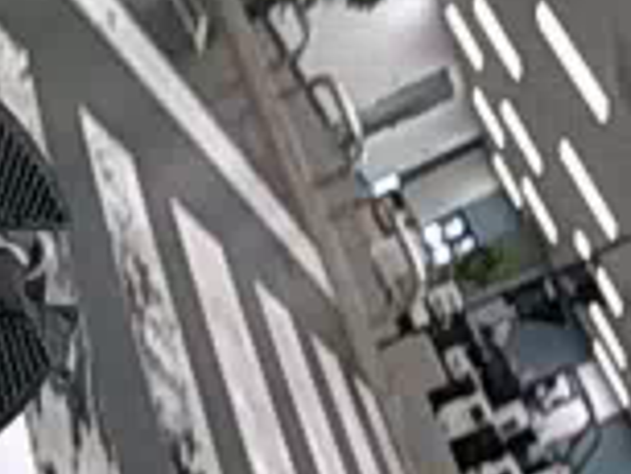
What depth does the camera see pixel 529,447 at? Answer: Approx. 952.8cm.
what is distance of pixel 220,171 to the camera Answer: Approx. 537.3cm.
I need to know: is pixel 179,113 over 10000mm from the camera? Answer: No.
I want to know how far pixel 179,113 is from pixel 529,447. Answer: Approx. 615.9cm.
